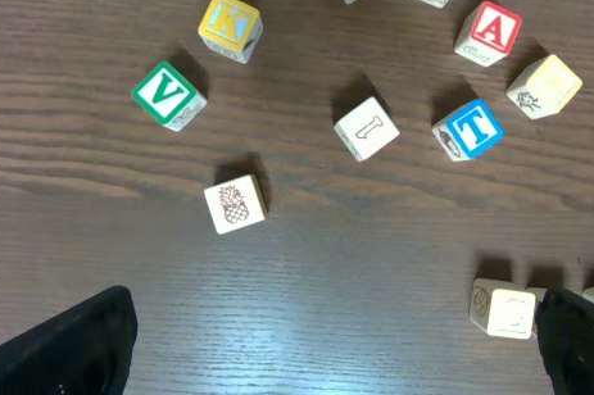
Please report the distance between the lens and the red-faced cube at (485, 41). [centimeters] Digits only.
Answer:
28
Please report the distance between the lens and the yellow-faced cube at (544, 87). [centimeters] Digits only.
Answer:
28
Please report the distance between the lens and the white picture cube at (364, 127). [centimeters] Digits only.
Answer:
27
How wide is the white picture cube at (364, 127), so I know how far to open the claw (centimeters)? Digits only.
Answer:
3
